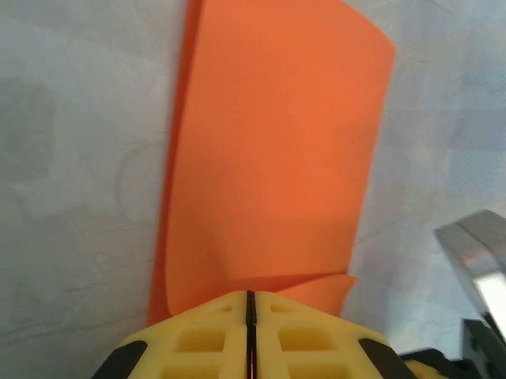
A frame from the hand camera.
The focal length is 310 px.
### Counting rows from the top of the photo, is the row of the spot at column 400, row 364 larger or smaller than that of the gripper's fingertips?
larger

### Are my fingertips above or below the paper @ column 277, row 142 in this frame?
below

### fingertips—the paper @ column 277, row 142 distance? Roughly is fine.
2 inches

